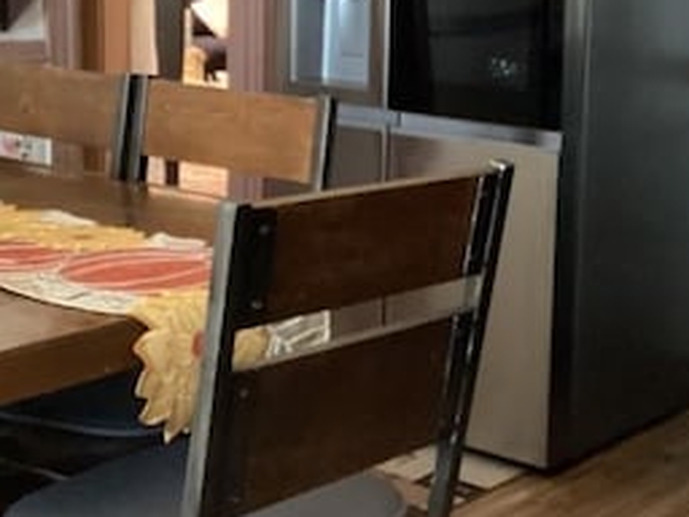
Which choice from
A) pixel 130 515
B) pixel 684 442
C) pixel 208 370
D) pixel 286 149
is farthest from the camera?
pixel 684 442

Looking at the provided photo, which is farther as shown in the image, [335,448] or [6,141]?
[6,141]

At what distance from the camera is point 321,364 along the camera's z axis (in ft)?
5.41

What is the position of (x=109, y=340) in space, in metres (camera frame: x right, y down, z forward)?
(-0.27, 0.09, 1.74)

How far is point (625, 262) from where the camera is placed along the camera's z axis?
11.9 feet

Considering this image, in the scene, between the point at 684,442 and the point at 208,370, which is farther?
the point at 684,442

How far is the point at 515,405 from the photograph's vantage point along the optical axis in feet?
11.7

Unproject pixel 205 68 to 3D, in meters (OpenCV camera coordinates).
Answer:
(-0.66, -0.91, 7.24)

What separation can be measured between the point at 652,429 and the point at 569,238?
70 centimetres

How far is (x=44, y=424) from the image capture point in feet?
7.74

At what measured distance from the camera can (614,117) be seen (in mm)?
3476

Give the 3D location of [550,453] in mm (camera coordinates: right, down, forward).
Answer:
(480, 453, 3531)

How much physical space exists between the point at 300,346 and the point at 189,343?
14cm

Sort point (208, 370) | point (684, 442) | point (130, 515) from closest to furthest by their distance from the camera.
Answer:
point (208, 370) → point (130, 515) → point (684, 442)

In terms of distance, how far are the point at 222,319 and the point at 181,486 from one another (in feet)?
1.64

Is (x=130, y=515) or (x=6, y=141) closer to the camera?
(x=130, y=515)

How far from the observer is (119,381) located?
2.41 meters

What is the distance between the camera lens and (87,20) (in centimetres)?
544

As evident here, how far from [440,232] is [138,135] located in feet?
3.50

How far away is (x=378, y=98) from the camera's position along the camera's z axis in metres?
3.71

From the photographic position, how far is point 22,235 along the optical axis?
218 cm

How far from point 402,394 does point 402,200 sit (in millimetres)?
246

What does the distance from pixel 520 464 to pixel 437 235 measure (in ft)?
6.46
